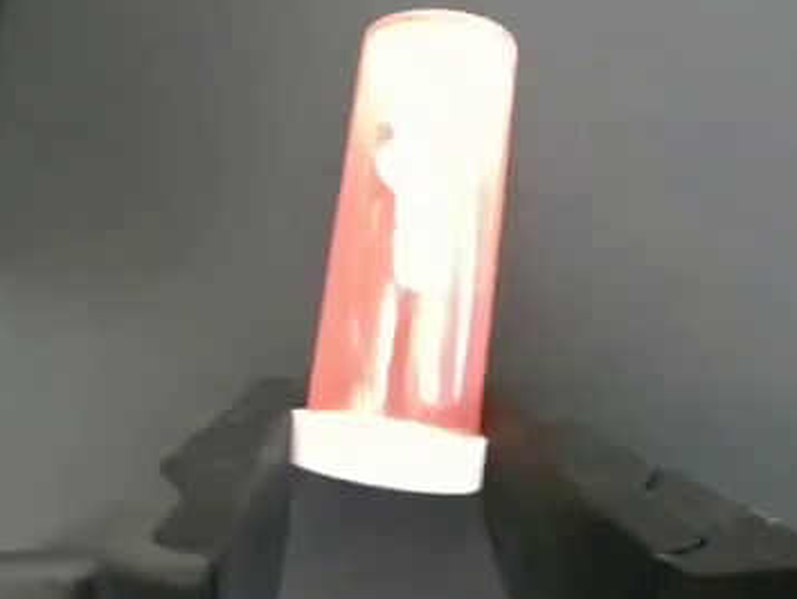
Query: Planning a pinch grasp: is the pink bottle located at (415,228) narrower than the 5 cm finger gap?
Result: Yes
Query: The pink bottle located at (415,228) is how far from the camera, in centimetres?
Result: 10
